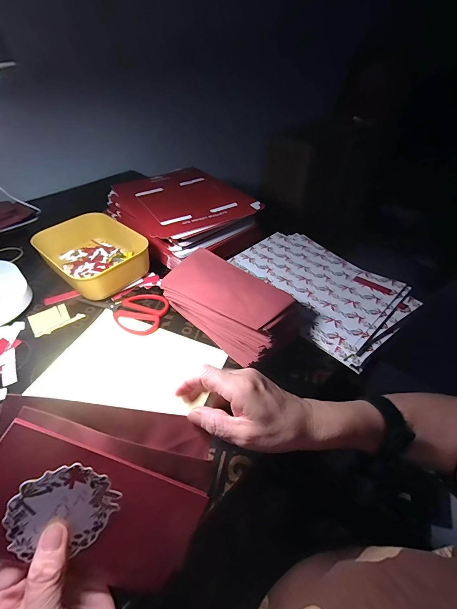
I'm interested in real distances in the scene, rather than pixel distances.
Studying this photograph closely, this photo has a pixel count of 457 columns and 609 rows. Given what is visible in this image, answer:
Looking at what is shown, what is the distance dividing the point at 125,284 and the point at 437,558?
490 millimetres

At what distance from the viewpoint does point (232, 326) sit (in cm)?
37.4

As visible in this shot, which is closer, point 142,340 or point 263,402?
point 263,402

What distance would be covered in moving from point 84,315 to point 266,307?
28.8 cm

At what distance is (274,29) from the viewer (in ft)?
1.792

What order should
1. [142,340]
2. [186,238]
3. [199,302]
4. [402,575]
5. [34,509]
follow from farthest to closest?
[186,238] > [142,340] > [199,302] > [402,575] > [34,509]

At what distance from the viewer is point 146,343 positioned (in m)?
0.433

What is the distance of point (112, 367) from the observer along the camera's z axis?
0.407 m

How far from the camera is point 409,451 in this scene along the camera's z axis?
0.299 m

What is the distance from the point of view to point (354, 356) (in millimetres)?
389

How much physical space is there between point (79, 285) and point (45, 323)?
3.01 inches

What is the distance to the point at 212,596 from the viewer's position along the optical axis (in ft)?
1.385

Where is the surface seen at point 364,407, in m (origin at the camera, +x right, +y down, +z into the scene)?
(0.141, 0.106, 0.300)

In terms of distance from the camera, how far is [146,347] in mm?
429

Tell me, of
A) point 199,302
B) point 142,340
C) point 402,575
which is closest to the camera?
point 402,575

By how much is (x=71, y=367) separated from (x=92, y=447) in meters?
0.198

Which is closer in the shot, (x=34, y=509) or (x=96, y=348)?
(x=34, y=509)

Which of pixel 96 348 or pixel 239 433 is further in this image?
pixel 96 348

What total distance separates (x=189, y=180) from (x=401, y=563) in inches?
26.59

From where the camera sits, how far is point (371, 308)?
1.454 feet

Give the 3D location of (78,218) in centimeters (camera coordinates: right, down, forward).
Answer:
(-29.5, -16.8, 57.2)

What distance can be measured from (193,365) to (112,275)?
0.202 m

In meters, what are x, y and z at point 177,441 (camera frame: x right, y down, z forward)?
(-0.047, 0.127, 0.270)
